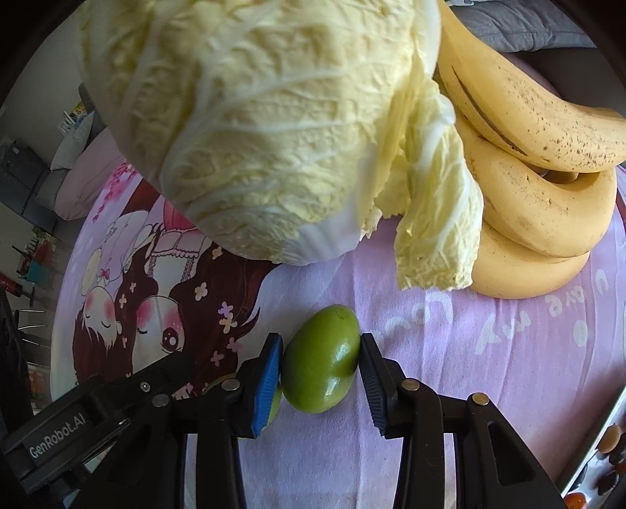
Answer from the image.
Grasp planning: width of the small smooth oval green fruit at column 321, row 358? Close to 3cm.
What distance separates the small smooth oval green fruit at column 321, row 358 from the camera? Its depth is about 10cm.
